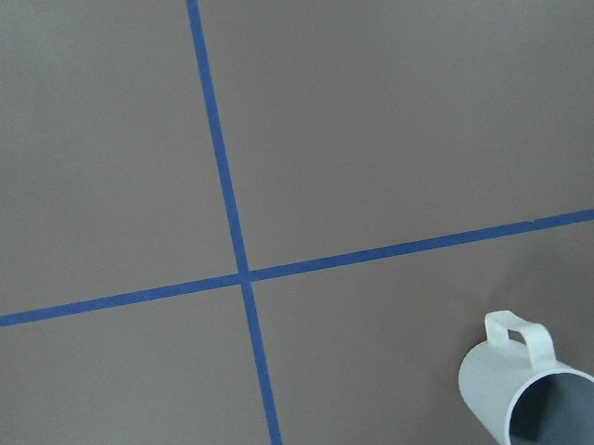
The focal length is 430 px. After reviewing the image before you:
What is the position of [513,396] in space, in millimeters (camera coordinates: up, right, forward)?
(-119, 150, 299)

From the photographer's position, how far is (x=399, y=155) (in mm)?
394

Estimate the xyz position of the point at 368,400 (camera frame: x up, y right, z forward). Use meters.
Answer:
(-0.161, 0.066, 0.396)

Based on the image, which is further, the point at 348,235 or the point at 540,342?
the point at 348,235

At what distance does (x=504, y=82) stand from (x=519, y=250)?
0.505ft

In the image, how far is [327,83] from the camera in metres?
0.393

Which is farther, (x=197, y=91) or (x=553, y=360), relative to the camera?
(x=197, y=91)

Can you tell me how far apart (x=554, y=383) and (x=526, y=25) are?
0.317 meters

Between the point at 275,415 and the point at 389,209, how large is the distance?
21.6 centimetres

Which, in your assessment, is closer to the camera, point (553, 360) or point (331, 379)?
point (553, 360)

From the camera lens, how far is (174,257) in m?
0.395

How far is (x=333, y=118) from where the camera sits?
393 mm

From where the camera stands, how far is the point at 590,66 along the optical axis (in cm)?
39.2

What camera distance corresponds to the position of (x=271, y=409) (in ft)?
1.302

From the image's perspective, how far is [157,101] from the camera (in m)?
0.393

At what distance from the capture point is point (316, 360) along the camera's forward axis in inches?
15.60

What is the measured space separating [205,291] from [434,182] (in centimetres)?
23.2

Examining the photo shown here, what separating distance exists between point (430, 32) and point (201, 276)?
12.00 inches

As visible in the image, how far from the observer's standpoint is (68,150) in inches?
15.51

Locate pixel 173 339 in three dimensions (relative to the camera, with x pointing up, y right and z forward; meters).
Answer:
(-0.105, -0.114, 0.396)

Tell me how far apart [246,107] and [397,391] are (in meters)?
0.295
